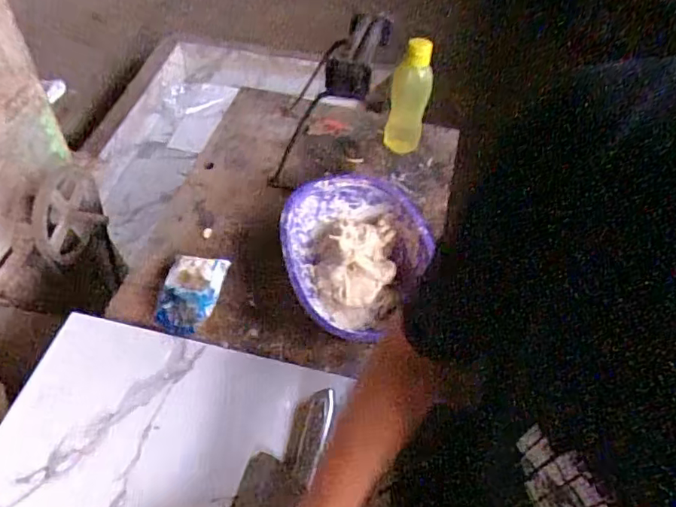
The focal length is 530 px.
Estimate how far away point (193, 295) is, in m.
0.790
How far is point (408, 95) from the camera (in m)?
0.970
